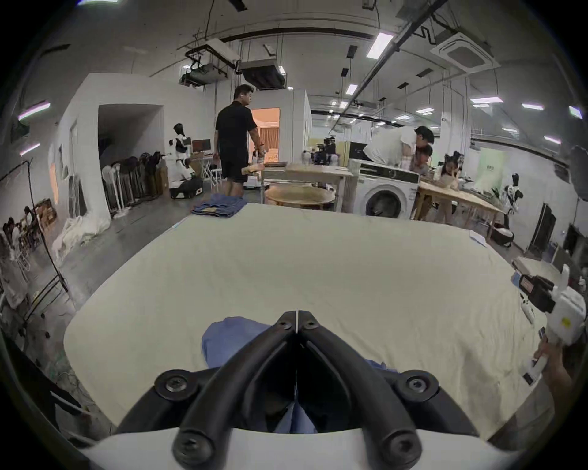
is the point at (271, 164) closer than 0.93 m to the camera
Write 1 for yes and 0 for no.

0

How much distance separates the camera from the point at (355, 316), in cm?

Around 36.7 cm.

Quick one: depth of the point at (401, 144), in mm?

Looks like 1465 mm.

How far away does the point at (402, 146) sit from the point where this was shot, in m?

That's 1.463 m.

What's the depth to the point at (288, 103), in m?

I'd estimate 4.882 m.

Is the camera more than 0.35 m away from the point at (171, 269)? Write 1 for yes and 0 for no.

1

